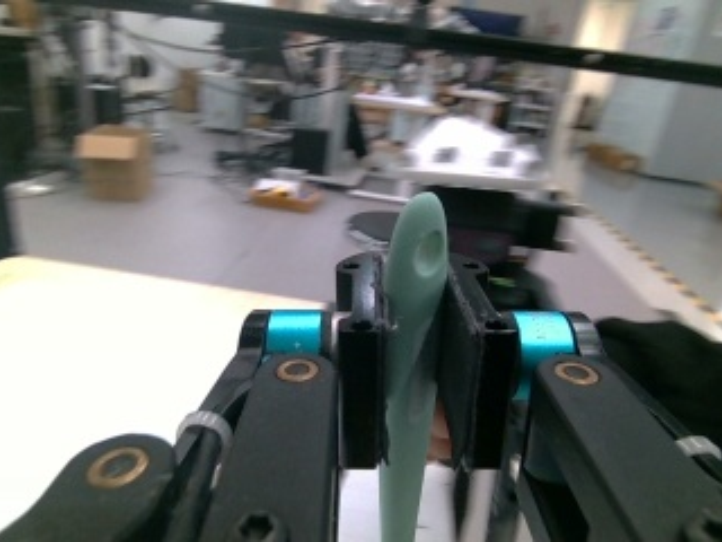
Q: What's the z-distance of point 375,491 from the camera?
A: 1.2 ft.
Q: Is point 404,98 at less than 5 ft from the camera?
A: Nope.
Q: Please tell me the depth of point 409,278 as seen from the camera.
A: 0.3 ft.
